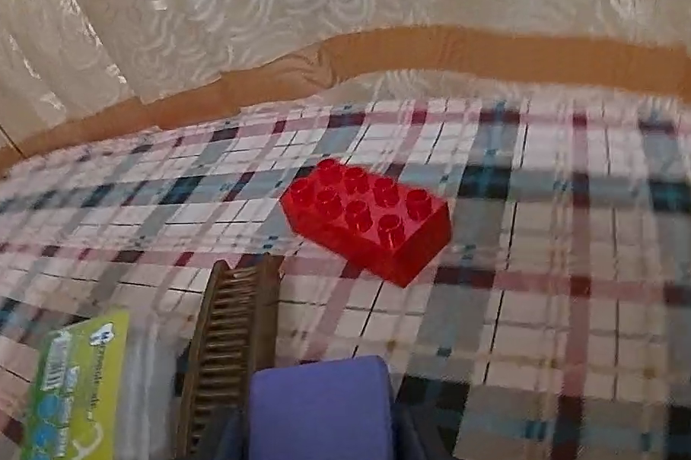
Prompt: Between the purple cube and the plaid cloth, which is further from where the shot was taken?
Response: plaid cloth

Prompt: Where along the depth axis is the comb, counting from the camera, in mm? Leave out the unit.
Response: 159

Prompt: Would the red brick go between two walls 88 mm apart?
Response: yes

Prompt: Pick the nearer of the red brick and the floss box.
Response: floss box

